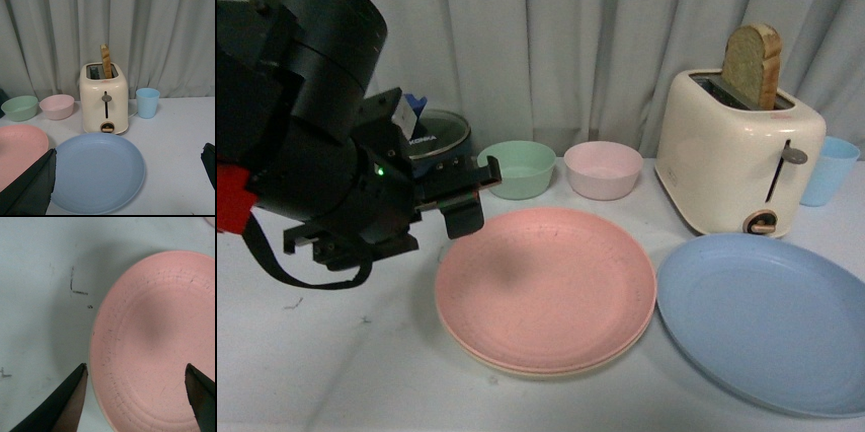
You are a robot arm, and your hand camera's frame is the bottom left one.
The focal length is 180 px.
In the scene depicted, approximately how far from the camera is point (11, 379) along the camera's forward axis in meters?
0.17

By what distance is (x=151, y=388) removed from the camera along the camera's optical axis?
0.19 meters

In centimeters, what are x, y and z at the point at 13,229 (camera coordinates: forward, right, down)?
(19.0, -9.7, -9.8)

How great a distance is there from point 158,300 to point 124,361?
0.08 meters

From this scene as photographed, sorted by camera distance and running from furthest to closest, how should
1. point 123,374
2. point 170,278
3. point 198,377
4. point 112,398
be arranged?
point 170,278, point 123,374, point 112,398, point 198,377

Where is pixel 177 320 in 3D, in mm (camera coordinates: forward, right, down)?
(209, 84, -5)

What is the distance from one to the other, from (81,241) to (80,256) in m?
0.02

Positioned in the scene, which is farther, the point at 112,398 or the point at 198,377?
the point at 112,398

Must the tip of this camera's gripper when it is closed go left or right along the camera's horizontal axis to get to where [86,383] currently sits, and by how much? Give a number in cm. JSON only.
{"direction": "left", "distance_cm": 2.6}

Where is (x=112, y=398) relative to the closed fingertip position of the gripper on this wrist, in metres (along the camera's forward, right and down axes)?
(0.061, -0.010, 0.045)

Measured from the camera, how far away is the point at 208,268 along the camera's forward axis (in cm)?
20.6

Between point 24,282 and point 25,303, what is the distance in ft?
0.07

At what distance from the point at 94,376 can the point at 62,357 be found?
0.147 feet

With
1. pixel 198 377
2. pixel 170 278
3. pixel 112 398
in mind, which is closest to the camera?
pixel 198 377

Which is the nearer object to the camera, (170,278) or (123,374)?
(123,374)

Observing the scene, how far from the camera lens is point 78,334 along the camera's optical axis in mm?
188

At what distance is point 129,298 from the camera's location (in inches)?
7.32

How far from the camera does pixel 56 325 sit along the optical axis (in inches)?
7.27

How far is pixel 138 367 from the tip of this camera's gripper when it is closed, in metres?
0.09

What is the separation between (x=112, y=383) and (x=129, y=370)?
0.084 feet

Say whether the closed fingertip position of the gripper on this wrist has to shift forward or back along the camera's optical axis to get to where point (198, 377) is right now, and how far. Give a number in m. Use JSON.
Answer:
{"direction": "back", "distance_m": 0.017}

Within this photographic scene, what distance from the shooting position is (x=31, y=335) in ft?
0.58

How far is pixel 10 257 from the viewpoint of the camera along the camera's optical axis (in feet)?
0.60

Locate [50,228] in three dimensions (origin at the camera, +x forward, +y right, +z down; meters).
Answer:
(0.199, -0.062, -0.105)

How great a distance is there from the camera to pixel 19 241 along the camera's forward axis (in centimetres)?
18.9

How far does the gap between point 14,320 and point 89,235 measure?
125mm

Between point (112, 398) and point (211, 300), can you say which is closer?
point (112, 398)
